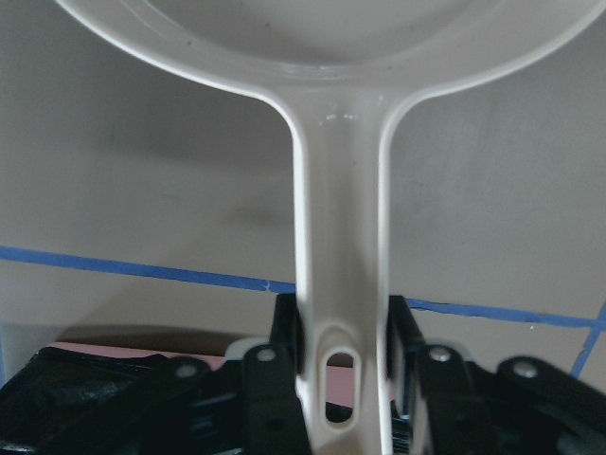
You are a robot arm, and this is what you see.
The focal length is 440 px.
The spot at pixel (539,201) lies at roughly 31.0 cm from the camera.
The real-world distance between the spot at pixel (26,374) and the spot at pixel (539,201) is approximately 37.8 cm.
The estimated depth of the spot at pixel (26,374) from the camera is 30.1 cm.
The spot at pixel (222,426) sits 10.4 cm from the camera.
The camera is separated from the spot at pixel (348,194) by 14.1 cm.
